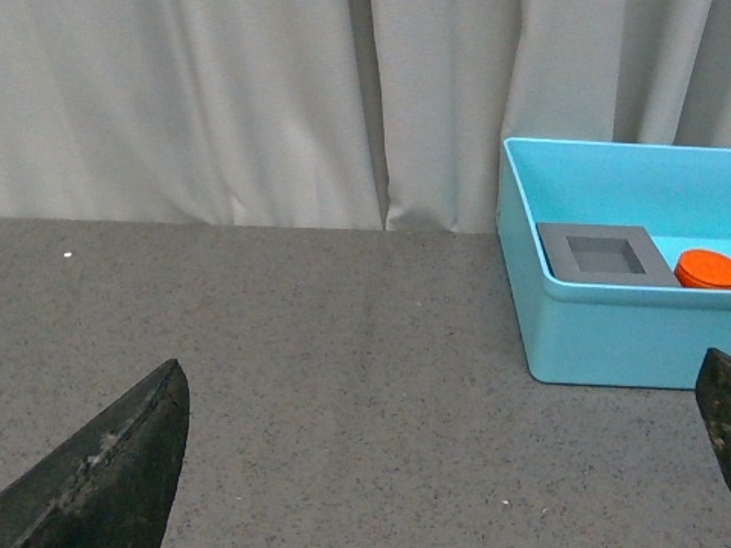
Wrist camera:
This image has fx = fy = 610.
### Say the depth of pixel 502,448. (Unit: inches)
16.3

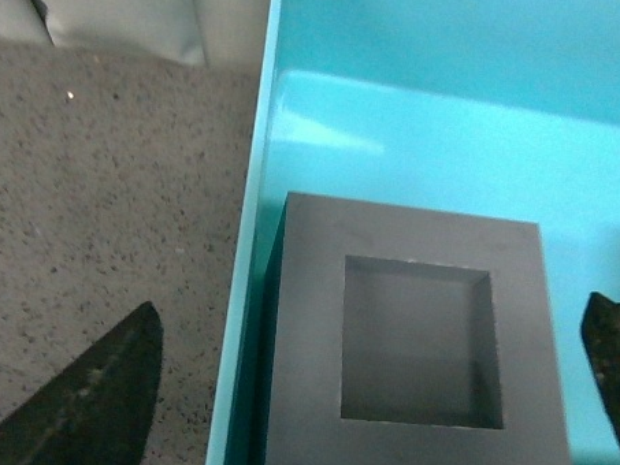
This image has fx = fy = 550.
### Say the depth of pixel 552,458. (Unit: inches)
6.2

